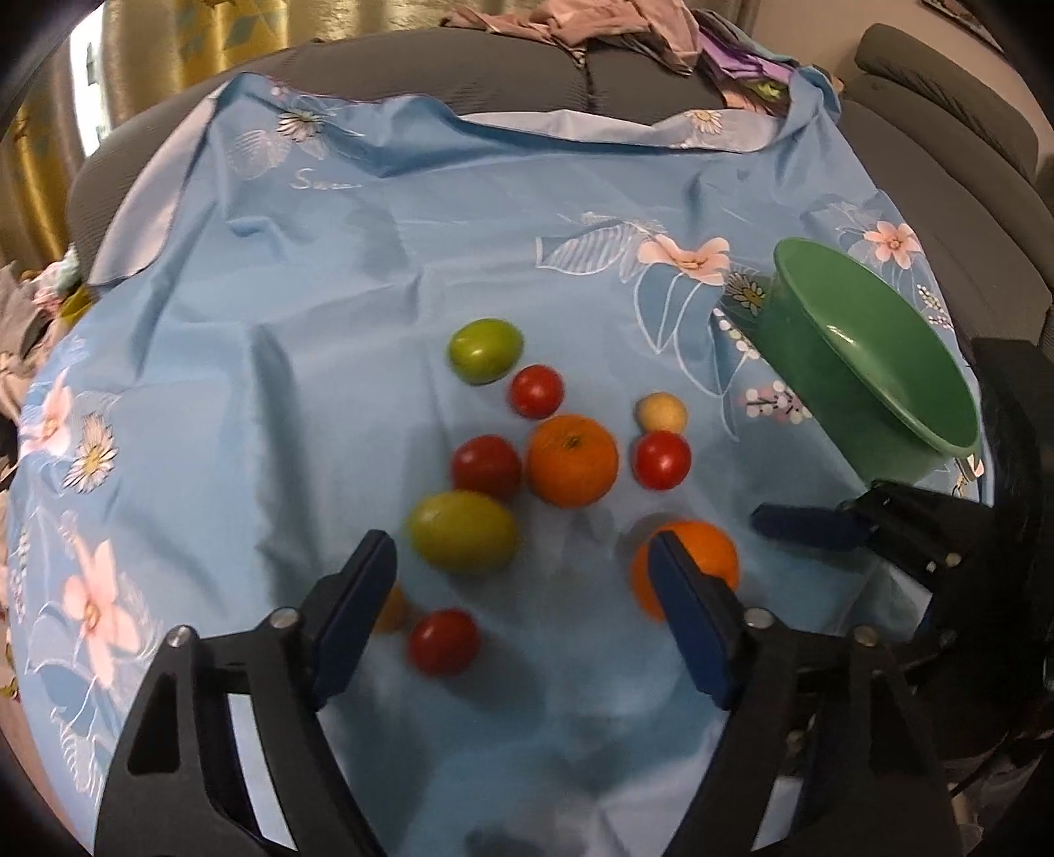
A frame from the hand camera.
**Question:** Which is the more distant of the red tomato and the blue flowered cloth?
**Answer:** the blue flowered cloth

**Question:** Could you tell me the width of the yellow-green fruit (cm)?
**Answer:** 4.4 cm

